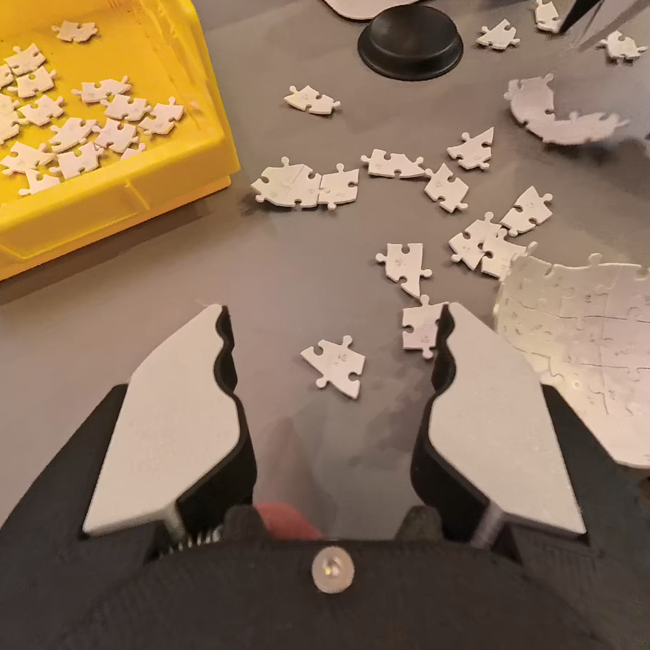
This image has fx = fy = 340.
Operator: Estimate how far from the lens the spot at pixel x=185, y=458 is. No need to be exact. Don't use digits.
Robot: seven centimetres
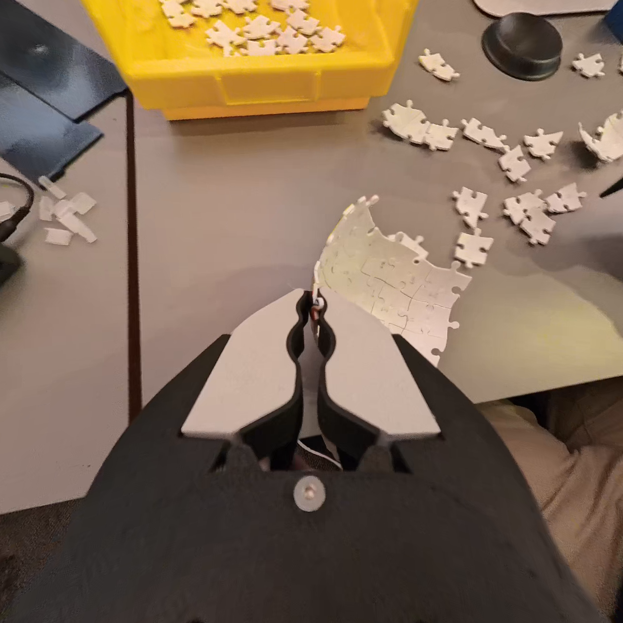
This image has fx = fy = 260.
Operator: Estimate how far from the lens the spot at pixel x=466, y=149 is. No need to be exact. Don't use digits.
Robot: twenty-six centimetres
